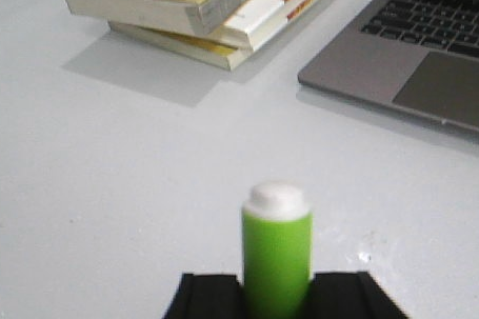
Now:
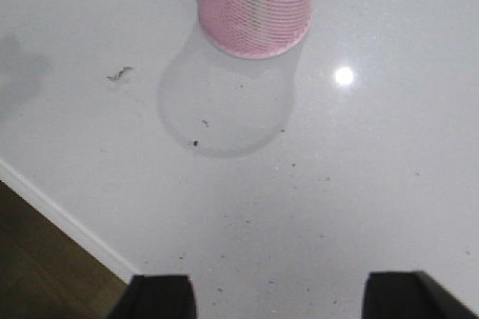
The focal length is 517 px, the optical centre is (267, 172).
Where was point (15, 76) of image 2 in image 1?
out of view
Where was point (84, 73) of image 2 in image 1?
out of view
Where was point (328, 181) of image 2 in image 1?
out of view
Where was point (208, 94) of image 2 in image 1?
out of view
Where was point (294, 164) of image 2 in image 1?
out of view
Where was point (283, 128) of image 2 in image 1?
out of view
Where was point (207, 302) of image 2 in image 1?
out of view
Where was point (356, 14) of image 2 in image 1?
out of view
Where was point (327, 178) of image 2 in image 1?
out of view
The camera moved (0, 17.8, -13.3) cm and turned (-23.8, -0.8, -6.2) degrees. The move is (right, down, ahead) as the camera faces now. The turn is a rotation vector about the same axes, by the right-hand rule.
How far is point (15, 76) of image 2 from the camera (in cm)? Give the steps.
Same point in image 1: out of view, so can't triangulate
Depth by eye ≈ 35.9 cm
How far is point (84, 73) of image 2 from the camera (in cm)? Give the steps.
Same point in image 1: out of view, so can't triangulate
Depth by eye ≈ 36.0 cm
